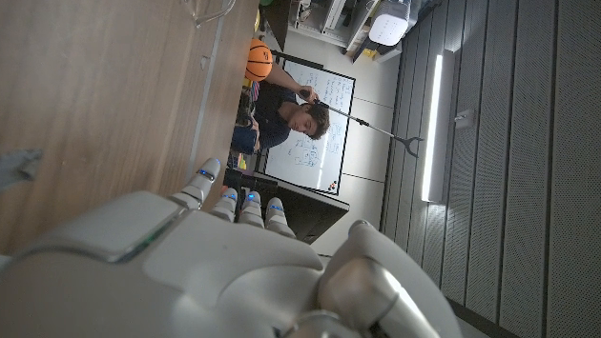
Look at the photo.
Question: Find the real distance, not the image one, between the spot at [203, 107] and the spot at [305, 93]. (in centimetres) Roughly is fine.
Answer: 102 cm

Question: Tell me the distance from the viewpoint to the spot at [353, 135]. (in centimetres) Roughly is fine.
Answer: 256 cm

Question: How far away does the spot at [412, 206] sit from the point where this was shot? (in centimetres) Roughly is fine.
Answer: 205 cm

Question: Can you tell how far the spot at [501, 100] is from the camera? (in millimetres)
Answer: 1434 mm

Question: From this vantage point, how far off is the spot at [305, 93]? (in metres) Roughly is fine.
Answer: 1.25 m

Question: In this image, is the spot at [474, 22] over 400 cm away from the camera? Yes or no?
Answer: No

